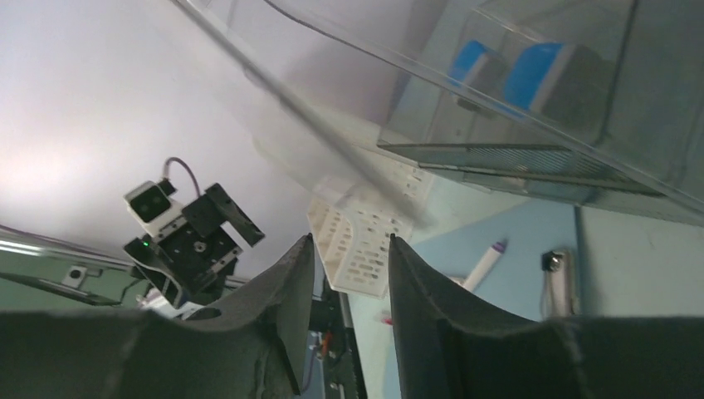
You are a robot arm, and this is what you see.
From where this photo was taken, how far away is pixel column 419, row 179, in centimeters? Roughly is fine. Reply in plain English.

The estimated depth of pixel column 419, row 179 from the camera is 54 centimeters.

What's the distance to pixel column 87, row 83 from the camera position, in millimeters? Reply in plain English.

The estimated depth of pixel column 87, row 83 from the camera is 715 millimeters.

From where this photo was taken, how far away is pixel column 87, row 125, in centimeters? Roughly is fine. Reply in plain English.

The estimated depth of pixel column 87, row 125 from the camera is 76 centimeters.

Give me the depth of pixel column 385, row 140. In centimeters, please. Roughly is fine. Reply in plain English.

Along the camera's viewing axis, pixel column 385, row 140 is 36 centimeters out.

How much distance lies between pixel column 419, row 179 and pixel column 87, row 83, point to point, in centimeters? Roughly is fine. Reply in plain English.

Pixel column 419, row 179 and pixel column 87, row 83 are 69 centimeters apart.

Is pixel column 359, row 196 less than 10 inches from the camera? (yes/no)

no

